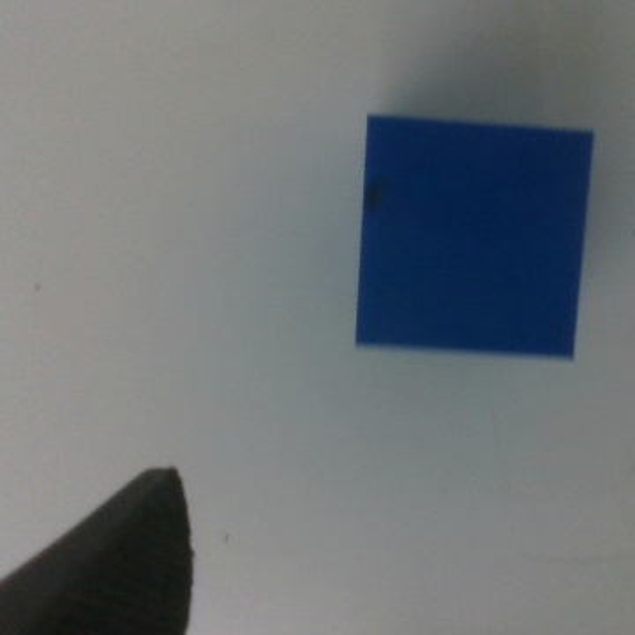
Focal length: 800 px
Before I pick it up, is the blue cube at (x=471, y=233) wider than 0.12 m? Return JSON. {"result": false}
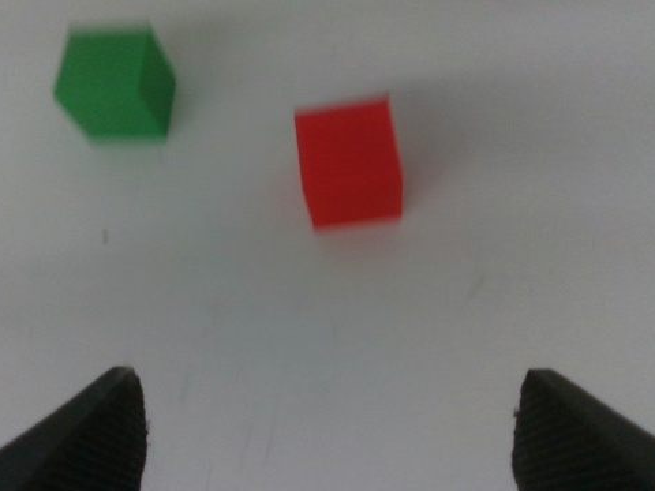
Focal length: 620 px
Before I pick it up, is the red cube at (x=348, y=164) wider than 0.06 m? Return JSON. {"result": false}
